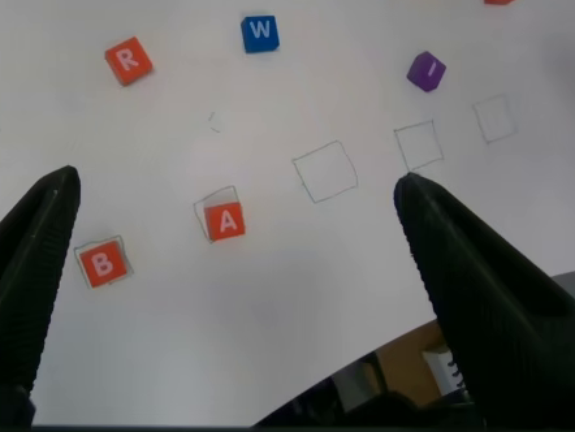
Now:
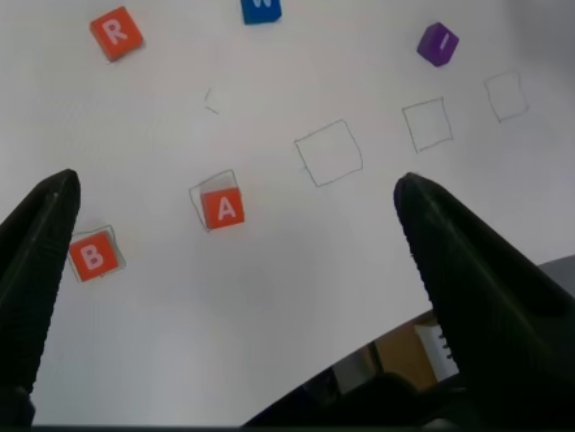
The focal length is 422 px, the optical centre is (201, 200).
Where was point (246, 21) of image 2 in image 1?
[247, 50]
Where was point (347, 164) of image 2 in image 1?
[343, 182]
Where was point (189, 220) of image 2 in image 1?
[193, 232]
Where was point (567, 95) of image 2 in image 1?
[554, 119]
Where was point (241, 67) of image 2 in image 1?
[242, 91]
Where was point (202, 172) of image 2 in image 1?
[205, 187]
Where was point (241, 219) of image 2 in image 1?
[242, 231]
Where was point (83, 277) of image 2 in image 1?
[93, 284]
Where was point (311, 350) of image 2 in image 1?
[310, 360]
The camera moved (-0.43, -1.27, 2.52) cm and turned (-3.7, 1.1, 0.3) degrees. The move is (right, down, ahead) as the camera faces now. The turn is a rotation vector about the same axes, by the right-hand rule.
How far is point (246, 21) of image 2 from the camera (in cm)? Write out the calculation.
In image 1: (247, 50)
Lens distortion: small
Corrected for the turn = (247, 50) rotated by (3.7, -1.1, -0.3) degrees = (239, 19)
Parallax in x = 239 - 246 = -7 px, too small to triangulate
Estimated depth ≈ 36.0 cm
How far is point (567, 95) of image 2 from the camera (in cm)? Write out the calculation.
In image 1: (554, 119)
Lens distortion: too large to triangulate
Estimated depth ≈ 47.3 cm
